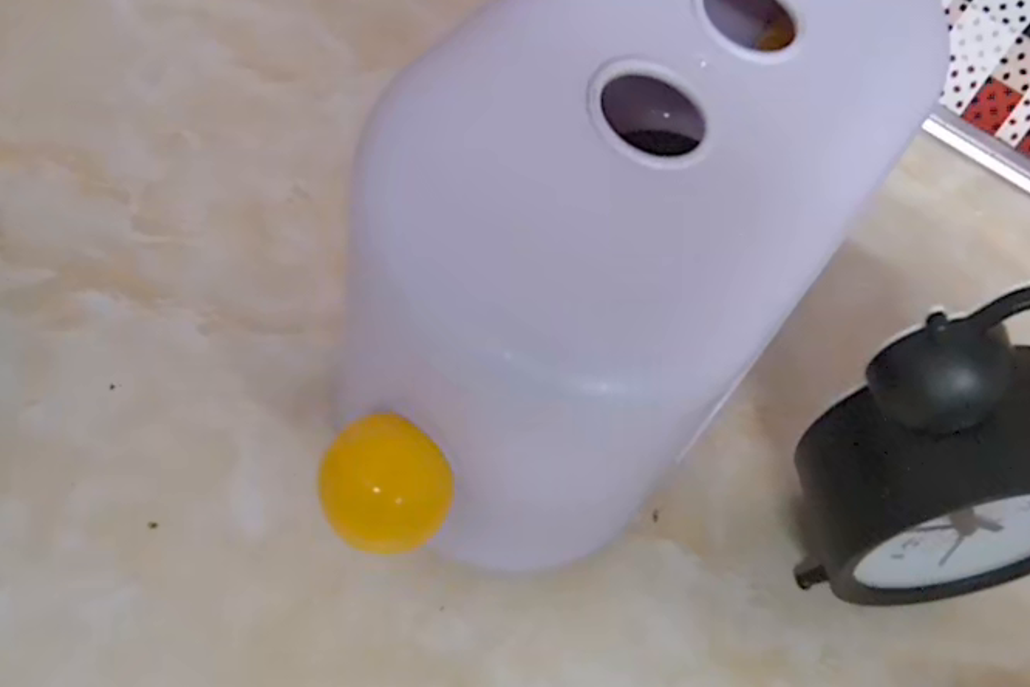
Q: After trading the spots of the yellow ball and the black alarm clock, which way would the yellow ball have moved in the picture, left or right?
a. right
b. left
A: a
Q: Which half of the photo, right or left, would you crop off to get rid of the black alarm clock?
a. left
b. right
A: b
